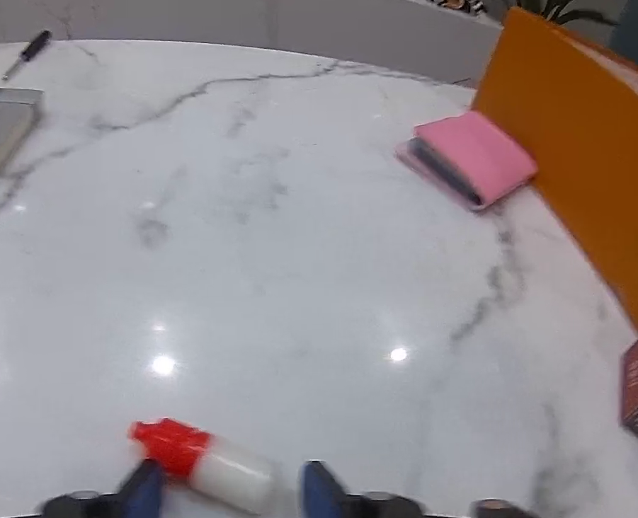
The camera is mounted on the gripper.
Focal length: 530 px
Of the surface at column 70, row 305 and the surface at column 120, row 145, the more distant from the viewpoint is the surface at column 120, row 145.
The distance from the surface at column 139, row 112 to the surface at column 120, row 145 is 5 cm.
From the camera's viewpoint, the farther of the surface at column 457, row 409 and the surface at column 139, row 112 is the surface at column 139, row 112.
The scene depth at the surface at column 576, row 158 is 36 cm.
The actual distance between the surface at column 70, row 305 and the surface at column 95, row 411 is close to 5 cm.
